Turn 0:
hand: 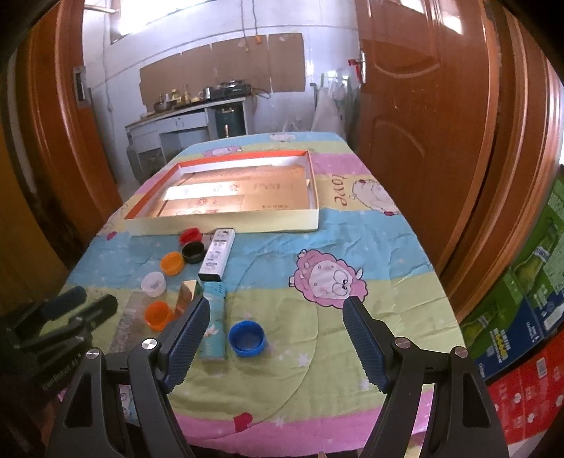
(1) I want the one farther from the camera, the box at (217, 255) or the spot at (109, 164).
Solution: spot at (109, 164)
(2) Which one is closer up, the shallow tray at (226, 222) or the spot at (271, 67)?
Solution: shallow tray at (226, 222)
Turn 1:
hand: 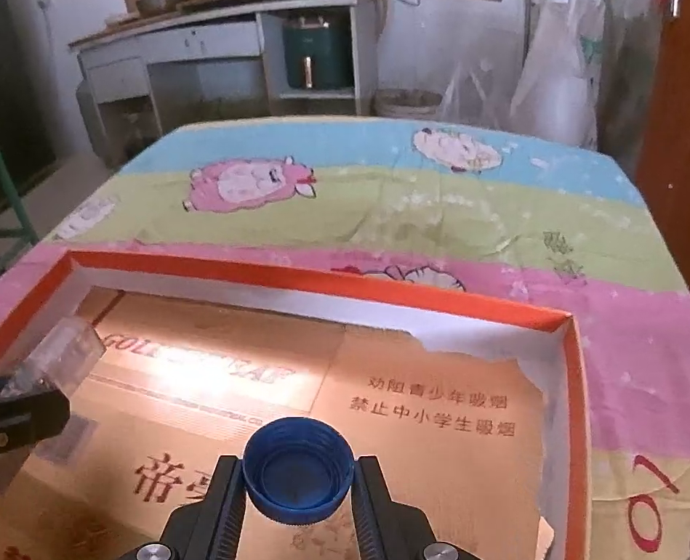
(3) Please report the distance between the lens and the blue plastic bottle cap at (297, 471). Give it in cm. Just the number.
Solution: 11.2
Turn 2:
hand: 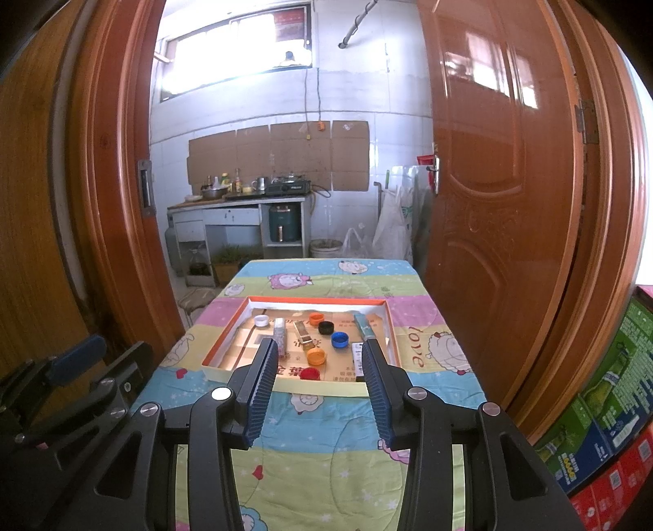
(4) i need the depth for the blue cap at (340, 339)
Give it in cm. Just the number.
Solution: 43.4
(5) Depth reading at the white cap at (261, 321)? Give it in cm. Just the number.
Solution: 48.0
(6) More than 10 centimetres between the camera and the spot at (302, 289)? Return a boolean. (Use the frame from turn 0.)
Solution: true
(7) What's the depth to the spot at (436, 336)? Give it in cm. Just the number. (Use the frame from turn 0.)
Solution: 14.9
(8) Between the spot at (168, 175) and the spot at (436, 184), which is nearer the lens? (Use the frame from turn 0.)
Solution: spot at (168, 175)
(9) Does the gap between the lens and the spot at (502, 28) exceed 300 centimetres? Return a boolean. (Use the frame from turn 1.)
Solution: false
